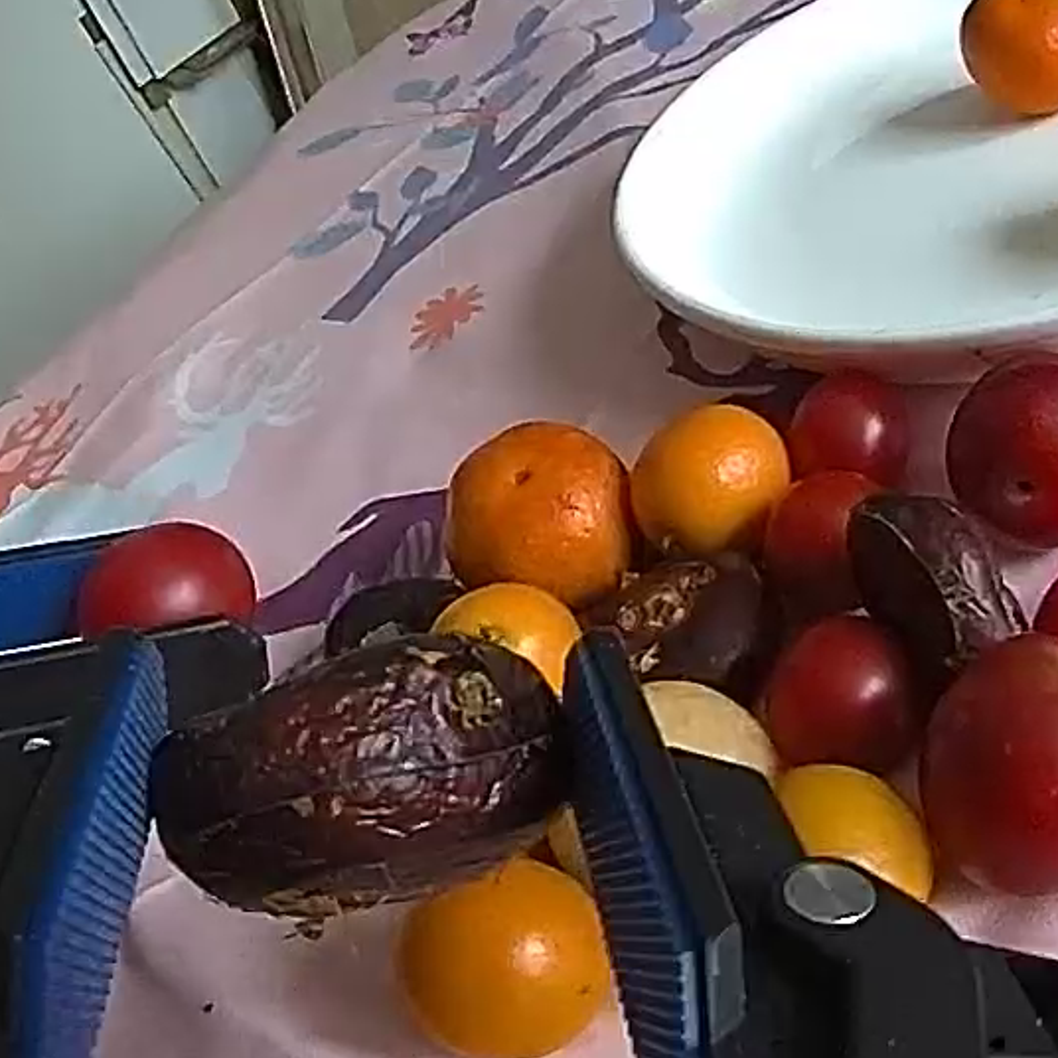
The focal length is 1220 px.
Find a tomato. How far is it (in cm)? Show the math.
Position in the image: (166, 581)
Opposite edges: (83, 583), (248, 568)
Span in the image = sqrt((248 - 83)**2 + (583 - 568)**2) = 166 px
Physical span ~ 2.8 cm
Distance = focal length * physical span / span in the image = 1220 * 2.8 / 166 = 20.6 cm
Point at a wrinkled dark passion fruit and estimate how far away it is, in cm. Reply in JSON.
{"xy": [360, 772], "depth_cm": 10.6}
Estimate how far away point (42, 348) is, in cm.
154.5
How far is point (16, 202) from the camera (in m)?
1.523
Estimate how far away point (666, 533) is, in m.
0.257
